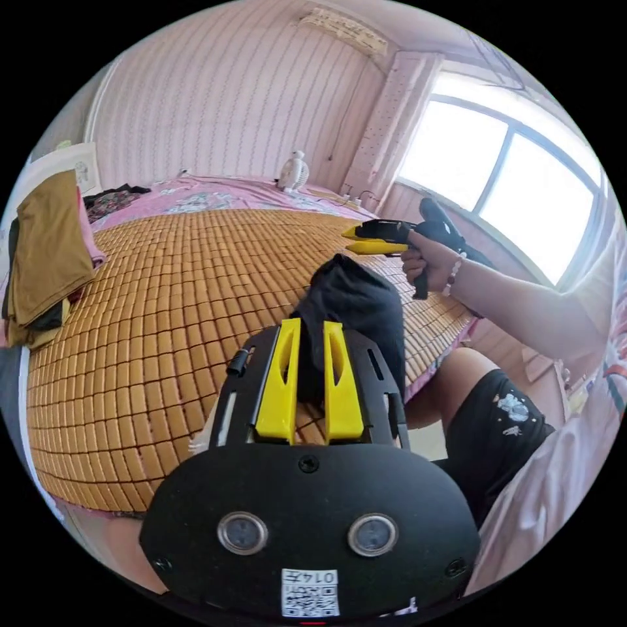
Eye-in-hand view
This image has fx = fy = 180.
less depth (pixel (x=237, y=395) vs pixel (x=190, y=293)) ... pixel (x=237, y=395)
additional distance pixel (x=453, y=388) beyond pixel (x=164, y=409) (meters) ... 0.168
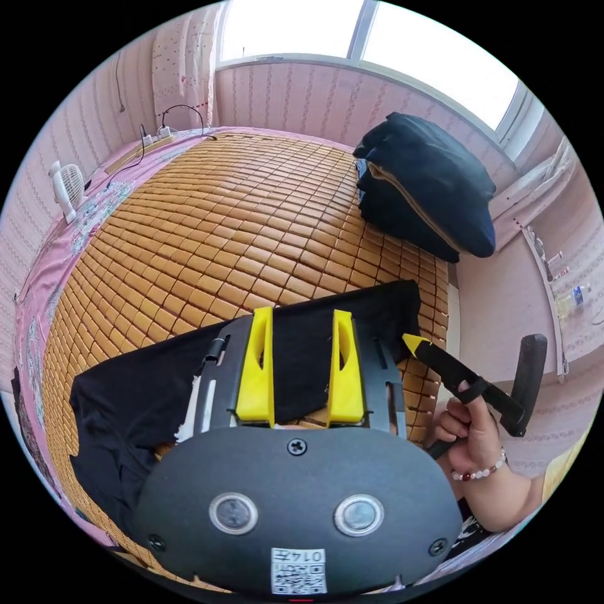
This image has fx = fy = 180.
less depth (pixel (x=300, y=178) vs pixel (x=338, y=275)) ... pixel (x=338, y=275)
